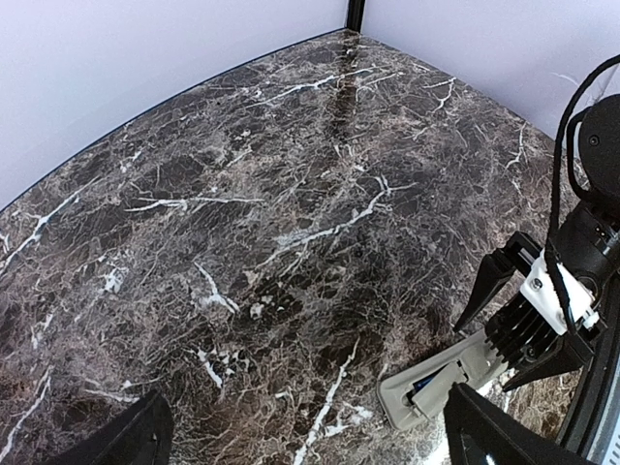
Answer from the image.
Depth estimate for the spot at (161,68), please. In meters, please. 0.474 meters
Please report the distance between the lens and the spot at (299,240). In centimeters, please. 35.1 centimeters
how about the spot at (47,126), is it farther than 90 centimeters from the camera no
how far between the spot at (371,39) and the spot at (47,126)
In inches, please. 26.8 inches
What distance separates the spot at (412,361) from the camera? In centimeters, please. 28.1 centimeters
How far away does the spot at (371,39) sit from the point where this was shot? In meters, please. 0.670 meters
